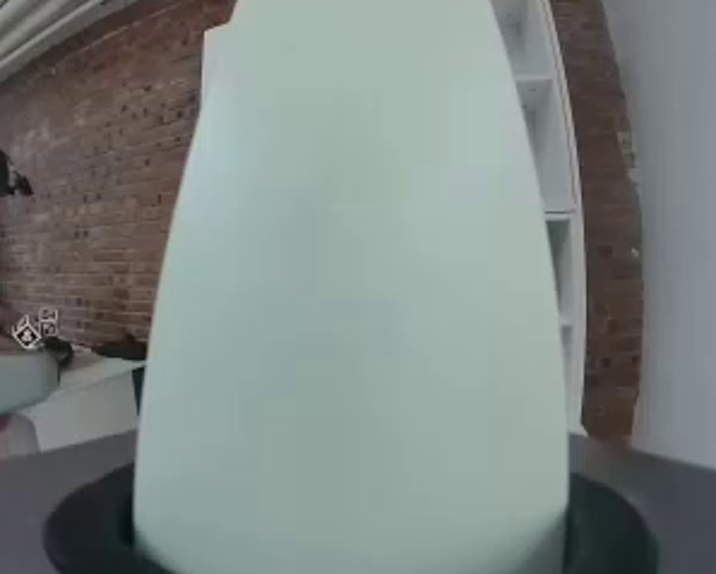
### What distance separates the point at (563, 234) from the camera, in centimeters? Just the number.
80.2

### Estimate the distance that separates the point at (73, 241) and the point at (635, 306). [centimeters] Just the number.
246.5

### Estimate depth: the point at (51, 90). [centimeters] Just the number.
156.6

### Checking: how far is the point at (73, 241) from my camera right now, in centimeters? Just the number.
159.3

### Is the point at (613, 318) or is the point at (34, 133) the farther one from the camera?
point at (34, 133)

